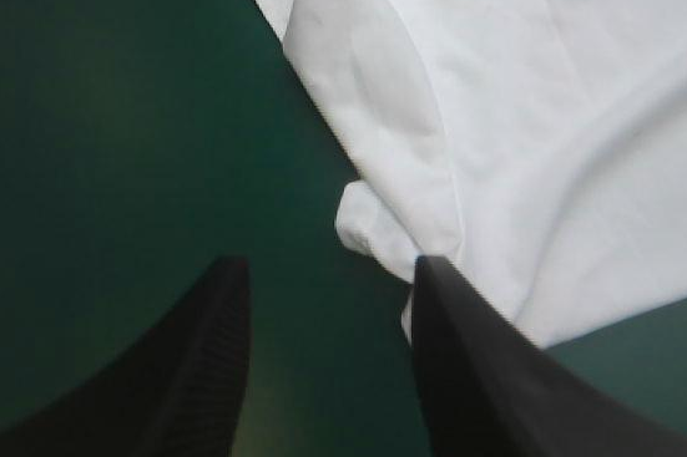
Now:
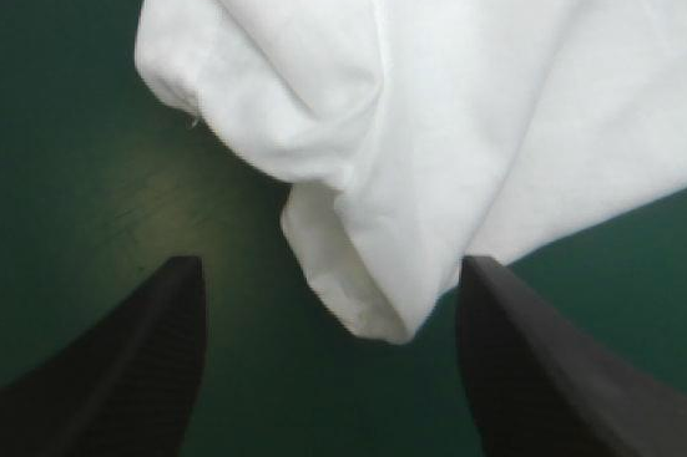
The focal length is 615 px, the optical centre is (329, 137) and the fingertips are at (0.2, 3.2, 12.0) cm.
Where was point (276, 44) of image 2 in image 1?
[408, 218]
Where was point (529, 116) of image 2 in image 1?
[537, 267]
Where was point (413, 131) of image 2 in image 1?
[476, 269]
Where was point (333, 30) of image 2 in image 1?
[436, 213]
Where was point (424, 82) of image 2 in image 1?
[481, 245]
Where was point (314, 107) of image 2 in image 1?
[427, 249]
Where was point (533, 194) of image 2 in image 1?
[542, 313]
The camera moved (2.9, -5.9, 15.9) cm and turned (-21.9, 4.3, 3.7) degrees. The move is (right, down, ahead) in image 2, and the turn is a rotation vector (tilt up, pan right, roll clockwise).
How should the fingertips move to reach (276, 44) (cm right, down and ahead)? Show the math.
Same point in image 1: (408, 218)
Lens distortion: small
With the camera's turn undone = (408, 218) rotated by (21.9, -4.3, -3.7) degrees = (360, -24)
Disparity in x = 360 - 276 = 84 px
Pixels from centre = 360 - 329 = 31 px
Depth = (focal length · move right - pixels from centre · move ahead) / disparity = (615 · 2.9 - 31 · 15.9) / 84 = (1783.5 - 492.9) / 84 = 1290.6 / 84 = 15.4 cm
Right of the camera = (x - centre x) · depth / focal length = (276 - 329) · 15.4 / 615 = -1.3 cm
Down from the camera = (y - centre y) · depth / focal length = (44 - 137) · 15.4 / 615 = -2.3 cm
From the fingertips = (right, down, depth) - fingertips = (-1.3, -2.3, 15.4) - (0.2, 3.2, 12.0) = (-1.5, -5.5, 3.4) cm
Between the fingers? no
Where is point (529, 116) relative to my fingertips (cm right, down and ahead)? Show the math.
Same point in image 1: (537, 267)
Lens distortion: small
With the camera's turn undone = (537, 267) rotated by (21.9, -4.3, -3.7) degrees = (486, 17)
Disparity in y = 17 - 116 = -99 px
Pixels from centre = 17 - 137 = -120 px
Depth = (focal length · move down - pixels from centre · move ahead) / disparity = (615 · (-5.9) - (-120) · 15.9) / (-99) = (-3628.5 - (-1908)) / (-99) = -1720.5 / (-99) = 17.4 cm
Right of the camera = (x - centre x) · depth / focal length = (529 - 329) · 17.4 / 615 = 5.7 cm
Down from the camera = (y - centre y) · depth / focal length = (116 - 137) · 17.4 / 615 = -0.6 cm
From the fingertips = (right, down, depth) - fingertips = (5.7, -0.6, 17.4) - (0.2, 3.2, 12.0) = (5.5, -3.8, 5.4) cm
Between the fingers? no
